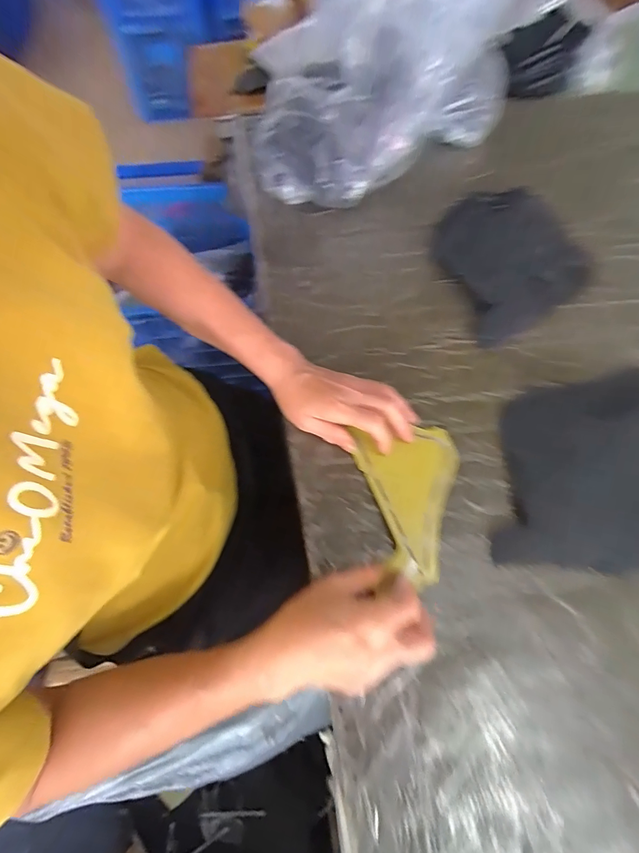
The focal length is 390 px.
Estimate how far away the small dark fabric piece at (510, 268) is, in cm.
53.2
